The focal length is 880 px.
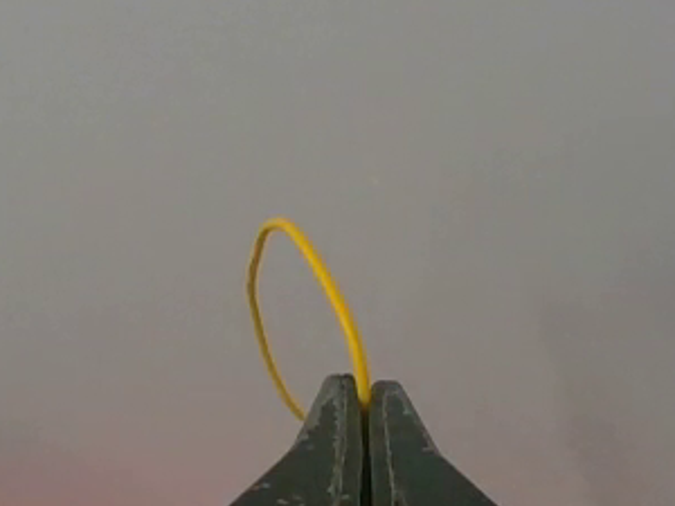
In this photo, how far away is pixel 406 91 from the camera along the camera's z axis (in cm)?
21.8

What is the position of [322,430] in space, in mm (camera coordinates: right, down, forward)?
(-2, 24, 118)

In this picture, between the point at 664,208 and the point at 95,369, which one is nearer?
the point at 664,208

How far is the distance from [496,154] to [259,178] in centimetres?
7.0

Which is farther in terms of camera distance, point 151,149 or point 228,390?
point 228,390

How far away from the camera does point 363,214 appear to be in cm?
24.9

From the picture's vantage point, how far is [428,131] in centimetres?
22.3

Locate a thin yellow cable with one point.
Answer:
(284, 226)

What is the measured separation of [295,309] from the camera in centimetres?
28.6

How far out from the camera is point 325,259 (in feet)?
0.87

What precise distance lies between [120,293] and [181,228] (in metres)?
0.05

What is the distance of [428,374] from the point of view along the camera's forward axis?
0.932 feet

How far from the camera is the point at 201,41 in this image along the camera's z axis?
23.0cm

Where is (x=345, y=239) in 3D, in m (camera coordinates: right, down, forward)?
(0.002, -0.004, 0.258)

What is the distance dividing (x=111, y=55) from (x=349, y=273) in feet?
0.30

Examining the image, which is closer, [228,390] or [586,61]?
[586,61]

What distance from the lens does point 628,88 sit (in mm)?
196
